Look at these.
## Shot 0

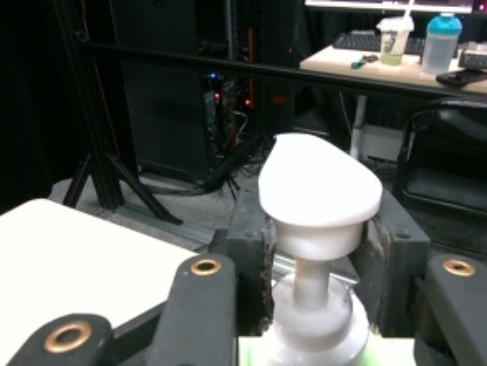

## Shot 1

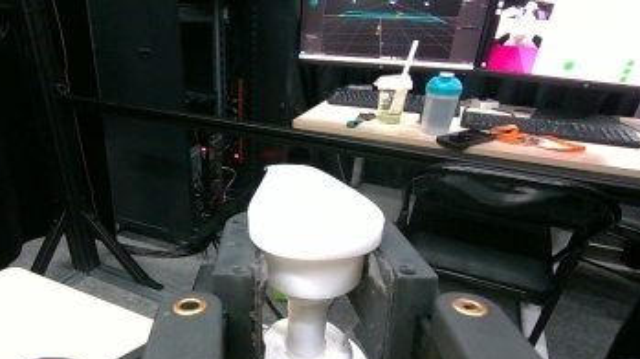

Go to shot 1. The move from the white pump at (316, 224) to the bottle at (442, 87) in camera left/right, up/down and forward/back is 43.1 centimeters right, 34.0 centimeters up and 93.0 centimeters forward.
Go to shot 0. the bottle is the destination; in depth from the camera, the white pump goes farther
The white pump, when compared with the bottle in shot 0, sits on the left.
